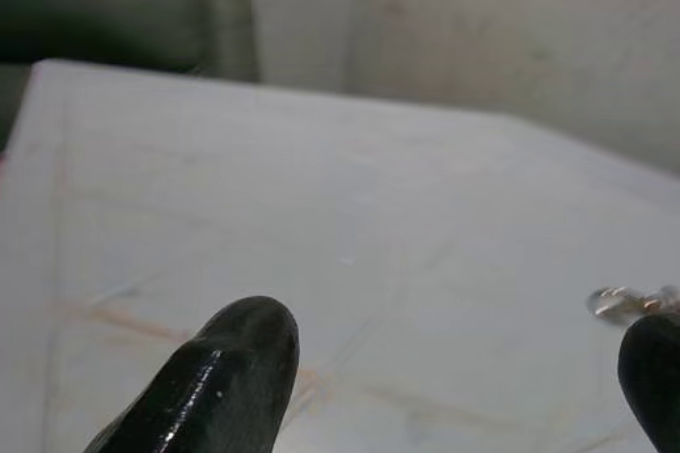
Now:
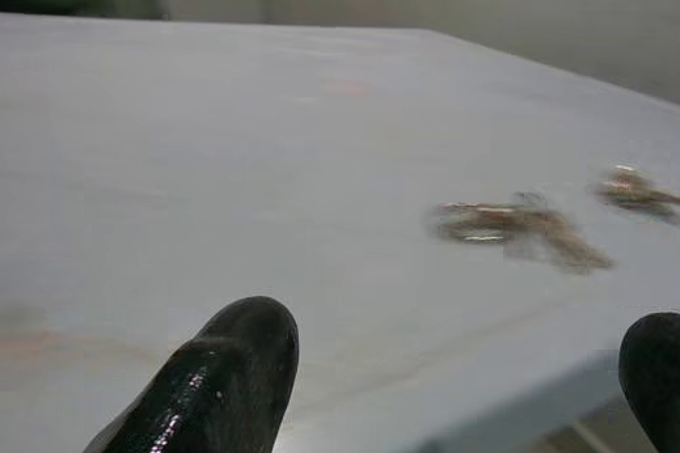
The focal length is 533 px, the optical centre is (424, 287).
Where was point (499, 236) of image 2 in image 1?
hidden
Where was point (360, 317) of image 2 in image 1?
[558, 391]
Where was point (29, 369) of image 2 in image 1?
[294, 408]
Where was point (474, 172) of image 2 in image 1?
[608, 259]
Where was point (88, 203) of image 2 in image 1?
[284, 255]
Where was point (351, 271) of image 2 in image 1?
[533, 345]
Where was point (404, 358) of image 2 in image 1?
[610, 435]
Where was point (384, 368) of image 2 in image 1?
[597, 443]
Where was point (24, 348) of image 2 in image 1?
hidden
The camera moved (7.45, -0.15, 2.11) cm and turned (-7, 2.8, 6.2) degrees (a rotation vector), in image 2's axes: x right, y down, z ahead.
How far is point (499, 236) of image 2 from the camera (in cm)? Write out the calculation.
Same point in image 1: hidden, so can't triangulate
Estimated depth ≈ 28.5 cm
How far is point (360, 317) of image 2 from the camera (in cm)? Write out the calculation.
Same point in image 1: (558, 391)
Lens distortion: small
Corrected for the turn = (558, 391) rotated by (7, -2.8, -6.2) degrees = (536, 311)
Disparity in x = 536 - 360 = 176 px
Pixels from centre = 536 - 424 = 112 px
Depth = (focal length · move right - pixels from centre · move ahead) / disparity = (533 · 7.45 - 112 · 2.11) / 176 = (3970.85 - 236.32) / 176 = 3734.53 / 176 = 21.2 cm
